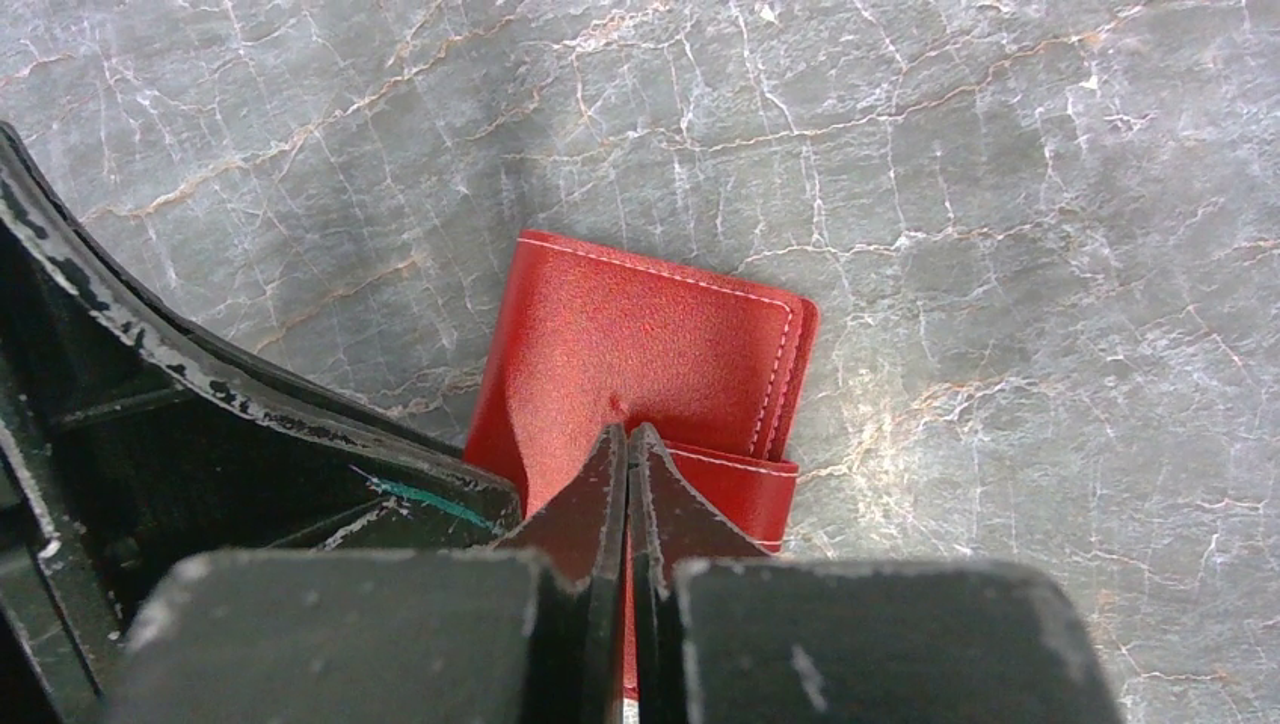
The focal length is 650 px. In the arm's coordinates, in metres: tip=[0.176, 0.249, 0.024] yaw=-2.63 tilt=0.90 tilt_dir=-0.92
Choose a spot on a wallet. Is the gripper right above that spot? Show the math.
Wallet: at (637, 338)
Going straight down, the gripper lands at: (646, 427)
Gap right in the image ≈ 0.001 m
Gap up in the image ≈ 0.022 m
Image right, in the arm's axes = (cos(yaw), sin(yaw)) = (cos(-2.63), sin(-2.63)) = (-0.872, -0.490)
Image up, in the arm's axes = (-sin(yaw), cos(yaw)) = (0.490, -0.872)
Move = gap right × image right + gap up × image up = 0.001 × (-0.872, -0.490) + 0.022 × (0.490, -0.872) = (0.010, -0.020) m
Target = tip + move = (0.176, 0.249) + (0.010, -0.020) = (0.186, 0.229) m
Length of the move = √(0.010² + (-0.020)²) = 0.022 m
Lined up (within 0.02 m)? 0.022 ≥ 0.02, so no
